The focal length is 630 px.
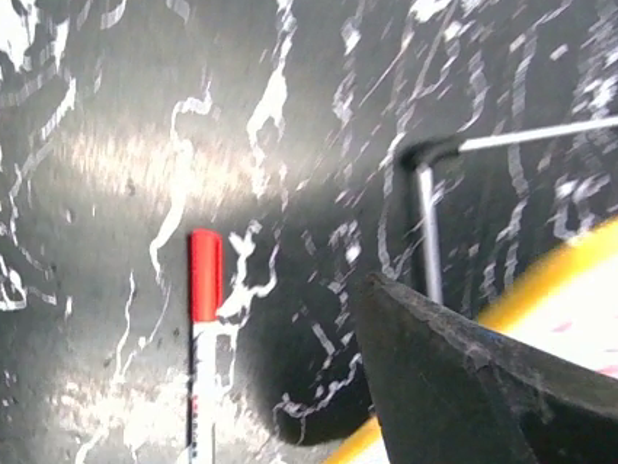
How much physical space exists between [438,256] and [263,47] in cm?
13.7

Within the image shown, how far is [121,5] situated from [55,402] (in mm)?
180

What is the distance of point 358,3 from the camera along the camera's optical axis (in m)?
0.319

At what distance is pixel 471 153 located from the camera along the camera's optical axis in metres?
0.347

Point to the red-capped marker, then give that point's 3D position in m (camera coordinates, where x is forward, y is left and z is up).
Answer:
(201,406), at (0.291, 0.050, -0.081)

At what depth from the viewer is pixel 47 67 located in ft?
0.843

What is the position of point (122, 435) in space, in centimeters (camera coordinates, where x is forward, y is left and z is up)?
(27.7, 8.4, -9.2)

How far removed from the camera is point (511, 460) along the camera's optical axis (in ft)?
0.295

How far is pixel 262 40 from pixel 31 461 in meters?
0.220

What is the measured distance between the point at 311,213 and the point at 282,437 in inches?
4.27

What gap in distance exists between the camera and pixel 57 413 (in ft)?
0.866

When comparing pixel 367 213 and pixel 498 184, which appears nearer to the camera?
pixel 367 213

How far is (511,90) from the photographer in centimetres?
35.7

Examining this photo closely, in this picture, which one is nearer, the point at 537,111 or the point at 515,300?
the point at 515,300

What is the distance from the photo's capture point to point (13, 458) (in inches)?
10.11

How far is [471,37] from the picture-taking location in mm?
347

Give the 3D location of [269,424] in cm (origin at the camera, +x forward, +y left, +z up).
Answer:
(30.6, 2.0, -9.2)

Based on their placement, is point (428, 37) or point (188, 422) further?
point (428, 37)
